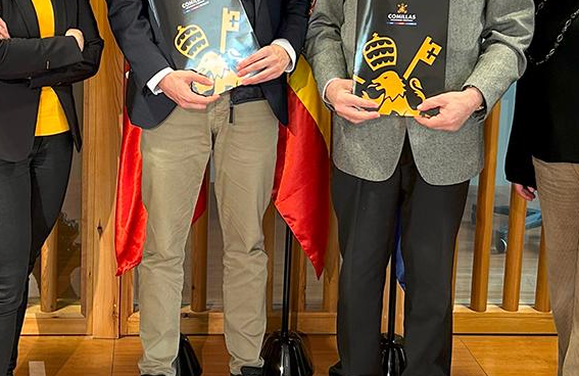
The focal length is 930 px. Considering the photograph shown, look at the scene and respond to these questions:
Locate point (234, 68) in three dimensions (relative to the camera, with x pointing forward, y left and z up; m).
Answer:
(2.60, 0.16, 0.34)

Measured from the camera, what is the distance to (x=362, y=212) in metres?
2.71

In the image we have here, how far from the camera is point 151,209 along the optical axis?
279 cm

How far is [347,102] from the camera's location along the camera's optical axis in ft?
8.46

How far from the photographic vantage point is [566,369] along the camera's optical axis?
271 centimetres

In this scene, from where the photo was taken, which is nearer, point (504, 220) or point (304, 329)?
point (304, 329)

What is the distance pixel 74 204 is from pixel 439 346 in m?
1.90

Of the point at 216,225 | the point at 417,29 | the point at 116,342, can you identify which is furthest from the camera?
the point at 216,225

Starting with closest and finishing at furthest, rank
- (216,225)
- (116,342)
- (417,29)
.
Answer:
1. (417,29)
2. (116,342)
3. (216,225)

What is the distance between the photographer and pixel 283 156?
10.1 feet

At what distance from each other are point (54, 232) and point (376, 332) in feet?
4.71

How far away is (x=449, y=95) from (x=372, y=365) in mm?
883

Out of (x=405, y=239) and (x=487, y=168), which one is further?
(x=487, y=168)

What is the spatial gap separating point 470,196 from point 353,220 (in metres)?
1.72

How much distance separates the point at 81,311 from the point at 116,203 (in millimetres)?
629

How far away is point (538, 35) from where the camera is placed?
2648 mm

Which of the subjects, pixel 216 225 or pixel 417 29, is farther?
pixel 216 225

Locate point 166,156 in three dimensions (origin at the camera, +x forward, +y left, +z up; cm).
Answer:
(271, 36, 9)

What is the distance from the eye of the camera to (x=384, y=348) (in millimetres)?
3375

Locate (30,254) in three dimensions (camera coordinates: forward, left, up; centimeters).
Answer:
(255, 72, -19)

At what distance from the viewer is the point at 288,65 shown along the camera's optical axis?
269 cm

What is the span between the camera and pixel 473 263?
386cm

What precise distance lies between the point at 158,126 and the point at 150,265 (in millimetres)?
438
